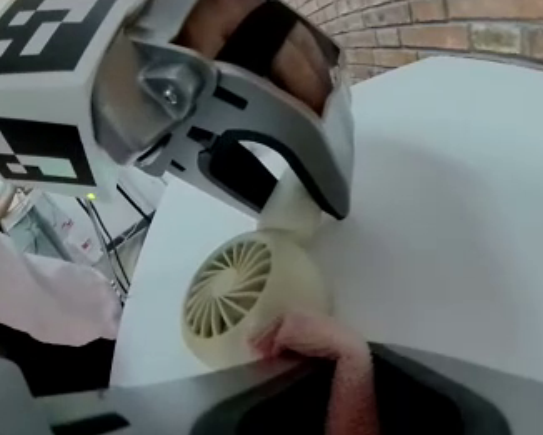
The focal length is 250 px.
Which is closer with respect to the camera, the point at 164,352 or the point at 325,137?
the point at 325,137

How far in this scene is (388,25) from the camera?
0.506 m

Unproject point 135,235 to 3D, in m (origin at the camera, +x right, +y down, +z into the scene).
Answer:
(-1.427, 0.185, 2.670)

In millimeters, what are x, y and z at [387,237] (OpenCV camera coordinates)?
(72, 13, 146)

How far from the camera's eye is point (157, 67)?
8.4cm

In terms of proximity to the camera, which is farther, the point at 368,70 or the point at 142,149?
the point at 368,70

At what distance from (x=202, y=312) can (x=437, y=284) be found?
124mm

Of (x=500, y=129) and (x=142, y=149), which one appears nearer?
(x=142, y=149)

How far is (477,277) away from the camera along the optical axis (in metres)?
0.096

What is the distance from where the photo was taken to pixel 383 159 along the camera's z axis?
210mm

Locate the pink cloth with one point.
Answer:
(338, 405)

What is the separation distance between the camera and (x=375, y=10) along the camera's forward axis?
52.3cm

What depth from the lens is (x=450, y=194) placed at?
14.2 cm

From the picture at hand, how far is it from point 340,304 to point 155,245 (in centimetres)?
24.9

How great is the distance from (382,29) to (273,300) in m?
0.748

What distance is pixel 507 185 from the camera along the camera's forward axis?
0.389 ft

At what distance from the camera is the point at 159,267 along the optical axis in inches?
10.49

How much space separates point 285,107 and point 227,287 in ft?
0.299
